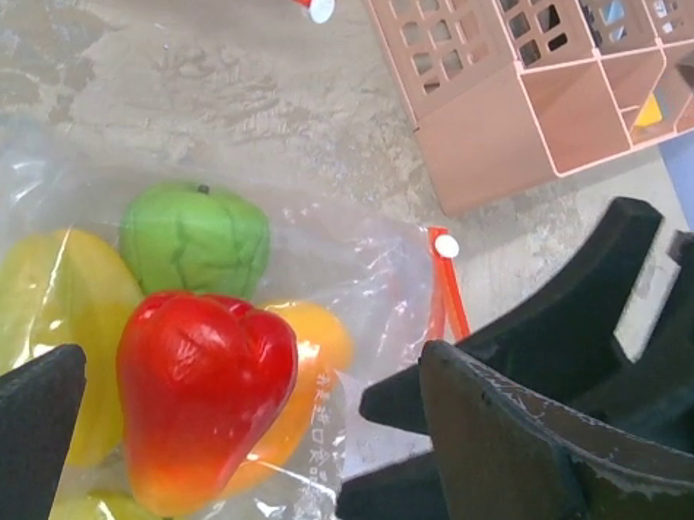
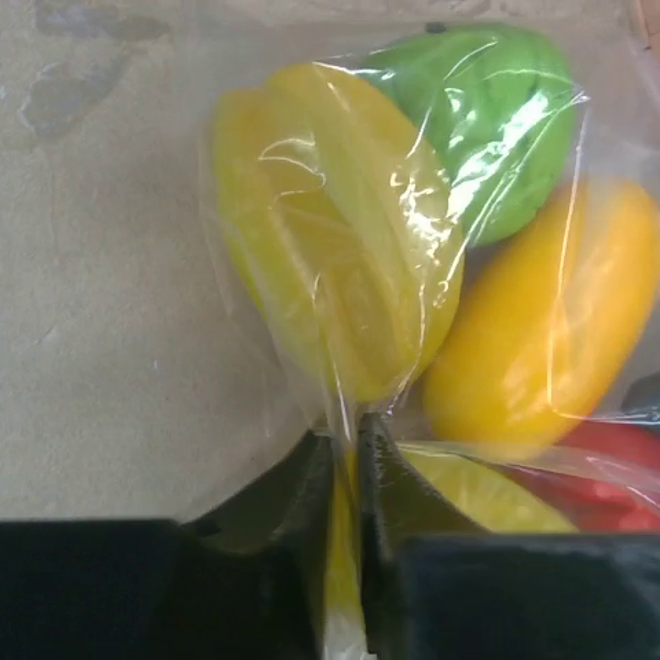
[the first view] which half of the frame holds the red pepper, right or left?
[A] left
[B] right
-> [A] left
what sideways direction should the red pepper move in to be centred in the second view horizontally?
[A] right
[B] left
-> [B] left
